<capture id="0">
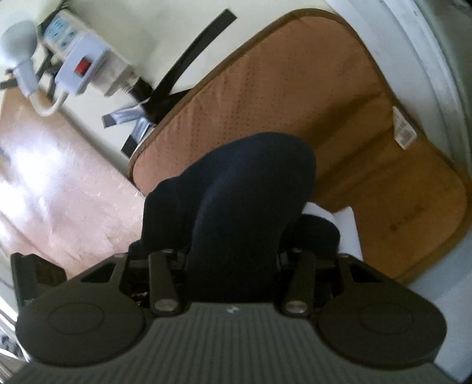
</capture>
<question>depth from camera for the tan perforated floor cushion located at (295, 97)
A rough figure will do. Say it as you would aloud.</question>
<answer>twenty-one centimetres</answer>
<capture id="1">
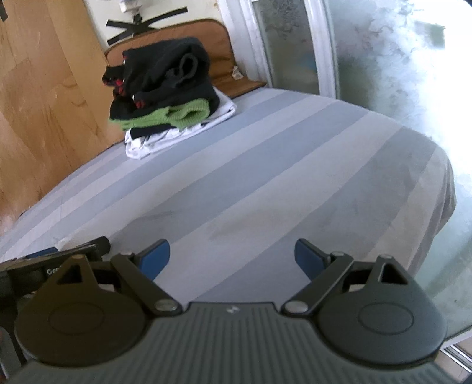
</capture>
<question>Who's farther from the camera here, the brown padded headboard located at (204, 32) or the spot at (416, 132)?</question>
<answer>the brown padded headboard located at (204, 32)</answer>
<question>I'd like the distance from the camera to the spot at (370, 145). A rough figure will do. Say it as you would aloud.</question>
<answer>twenty-two centimetres</answer>
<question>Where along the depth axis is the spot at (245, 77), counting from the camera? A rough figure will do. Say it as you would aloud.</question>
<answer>fifty-five centimetres</answer>
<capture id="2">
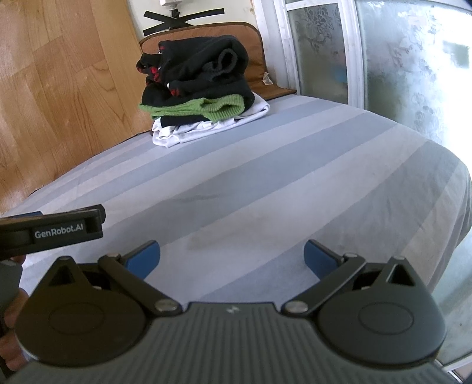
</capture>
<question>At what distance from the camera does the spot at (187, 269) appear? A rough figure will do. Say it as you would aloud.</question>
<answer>sixteen centimetres</answer>
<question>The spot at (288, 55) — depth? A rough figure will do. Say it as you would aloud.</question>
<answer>fifty-one centimetres</answer>
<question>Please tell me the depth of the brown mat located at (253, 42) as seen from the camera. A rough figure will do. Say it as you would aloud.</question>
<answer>fifty centimetres</answer>
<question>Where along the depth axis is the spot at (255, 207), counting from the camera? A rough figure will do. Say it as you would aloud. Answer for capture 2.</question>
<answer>nineteen centimetres</answer>
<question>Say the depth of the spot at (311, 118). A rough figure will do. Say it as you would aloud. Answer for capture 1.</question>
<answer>twenty-nine centimetres</answer>
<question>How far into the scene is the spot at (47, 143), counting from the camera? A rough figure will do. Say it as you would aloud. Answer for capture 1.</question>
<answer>thirty-eight centimetres</answer>
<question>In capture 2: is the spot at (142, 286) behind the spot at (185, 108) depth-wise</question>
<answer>no</answer>
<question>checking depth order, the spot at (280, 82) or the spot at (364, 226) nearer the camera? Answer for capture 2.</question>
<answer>the spot at (364, 226)</answer>
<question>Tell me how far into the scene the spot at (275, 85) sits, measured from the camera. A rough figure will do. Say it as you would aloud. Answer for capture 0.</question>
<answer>twenty centimetres</answer>
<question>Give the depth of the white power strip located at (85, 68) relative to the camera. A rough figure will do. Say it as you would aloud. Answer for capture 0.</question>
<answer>sixteen centimetres</answer>
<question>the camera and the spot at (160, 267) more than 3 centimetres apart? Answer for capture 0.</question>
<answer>yes</answer>
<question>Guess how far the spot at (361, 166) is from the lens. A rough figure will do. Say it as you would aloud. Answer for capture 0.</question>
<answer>twenty-two centimetres</answer>
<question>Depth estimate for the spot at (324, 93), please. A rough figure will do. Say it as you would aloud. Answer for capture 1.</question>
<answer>forty centimetres</answer>
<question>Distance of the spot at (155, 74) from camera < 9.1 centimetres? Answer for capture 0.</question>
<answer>no</answer>
